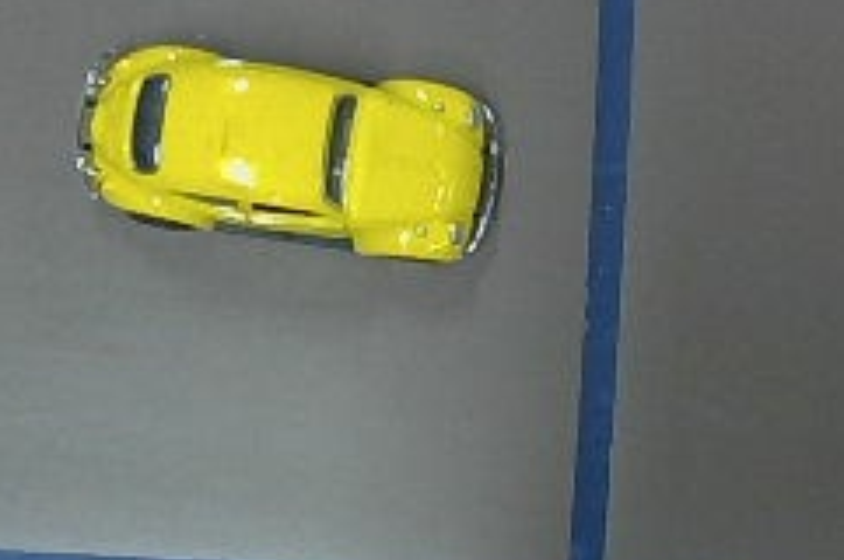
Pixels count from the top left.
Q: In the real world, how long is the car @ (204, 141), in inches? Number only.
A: 4.5
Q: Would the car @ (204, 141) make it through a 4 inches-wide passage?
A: yep
